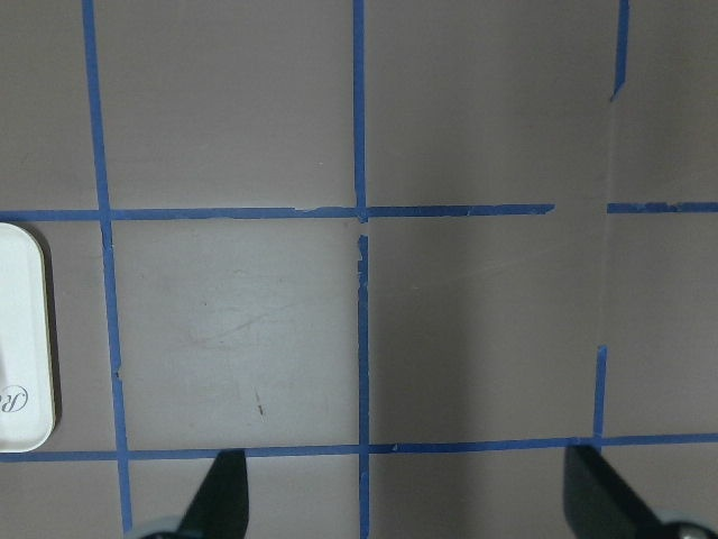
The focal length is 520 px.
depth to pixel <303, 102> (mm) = 479
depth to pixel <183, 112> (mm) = 477
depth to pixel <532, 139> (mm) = 492
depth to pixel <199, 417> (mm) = 518
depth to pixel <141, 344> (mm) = 506
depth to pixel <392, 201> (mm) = 495
